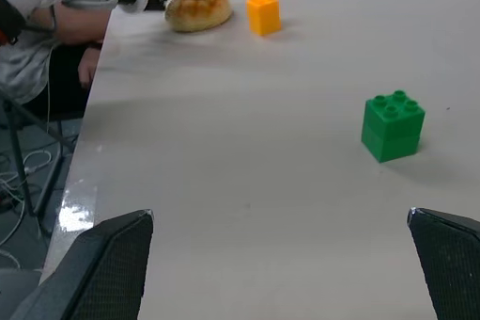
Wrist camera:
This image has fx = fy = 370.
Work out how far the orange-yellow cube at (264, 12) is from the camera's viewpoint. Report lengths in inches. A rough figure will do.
18 in.
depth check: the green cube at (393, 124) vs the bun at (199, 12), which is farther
The bun.
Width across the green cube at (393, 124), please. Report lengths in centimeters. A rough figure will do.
4 cm.
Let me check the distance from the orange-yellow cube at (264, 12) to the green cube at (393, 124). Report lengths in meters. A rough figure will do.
0.28 m.
